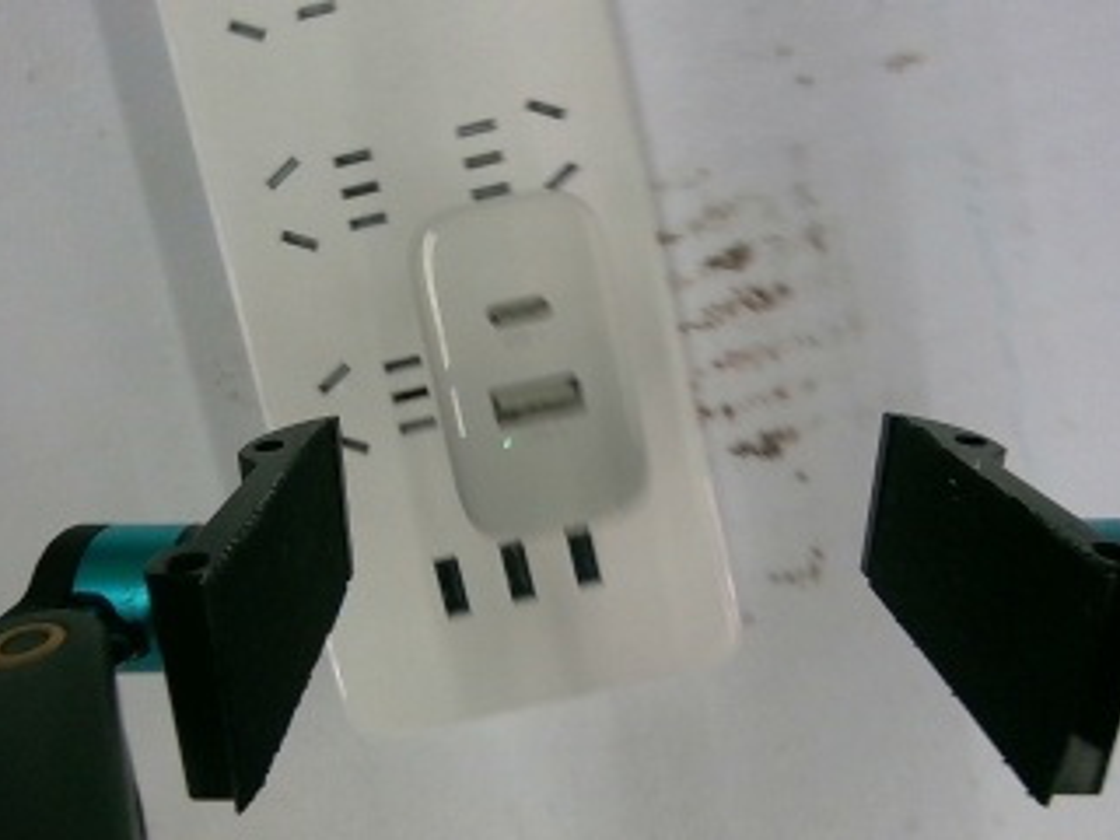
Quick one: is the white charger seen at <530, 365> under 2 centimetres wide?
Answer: No.
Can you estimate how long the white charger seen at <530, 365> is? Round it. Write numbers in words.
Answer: Seven centimetres.
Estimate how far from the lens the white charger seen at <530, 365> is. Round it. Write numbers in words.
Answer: Fifteen centimetres.
